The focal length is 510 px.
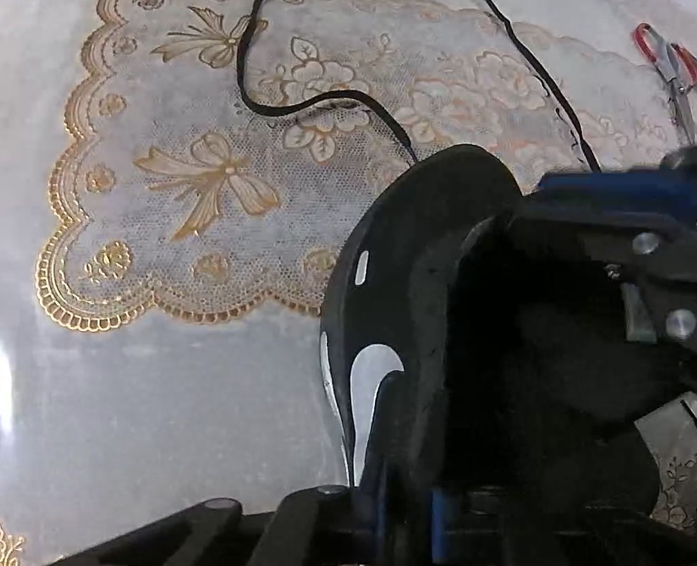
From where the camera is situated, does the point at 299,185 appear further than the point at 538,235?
Yes

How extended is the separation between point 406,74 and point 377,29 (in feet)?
0.175

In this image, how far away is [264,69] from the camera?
0.327 metres

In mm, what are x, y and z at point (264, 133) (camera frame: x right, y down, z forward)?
(-53, -93, 306)

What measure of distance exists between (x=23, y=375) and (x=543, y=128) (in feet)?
1.287

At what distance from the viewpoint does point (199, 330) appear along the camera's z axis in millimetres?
248

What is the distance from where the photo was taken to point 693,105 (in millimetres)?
489

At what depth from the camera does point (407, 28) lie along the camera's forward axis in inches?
15.16

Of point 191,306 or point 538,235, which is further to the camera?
point 191,306

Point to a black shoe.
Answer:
(394, 302)

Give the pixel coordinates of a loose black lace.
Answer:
(242, 61)

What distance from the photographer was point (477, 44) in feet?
1.319

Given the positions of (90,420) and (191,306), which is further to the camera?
(191,306)

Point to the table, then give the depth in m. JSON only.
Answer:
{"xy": [49, 357], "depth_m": 0.222}

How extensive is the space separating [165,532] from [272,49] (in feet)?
1.099

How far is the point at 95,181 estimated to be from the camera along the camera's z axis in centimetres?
26.5

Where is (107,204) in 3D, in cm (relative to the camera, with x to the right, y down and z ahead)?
(-13.5, -4.7, 26.2)

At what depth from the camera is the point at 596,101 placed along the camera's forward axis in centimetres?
41.9

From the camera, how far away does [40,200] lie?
252 millimetres

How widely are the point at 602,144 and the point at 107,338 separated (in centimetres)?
40.2
